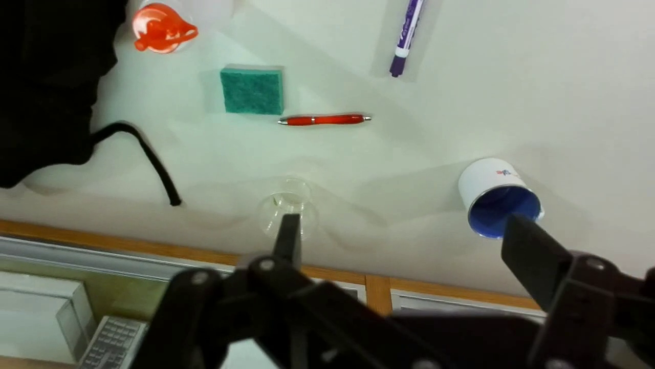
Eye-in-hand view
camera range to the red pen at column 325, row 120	546 mm
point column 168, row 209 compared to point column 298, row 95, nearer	Point column 298, row 95
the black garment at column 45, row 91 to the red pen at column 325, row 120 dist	370 mm
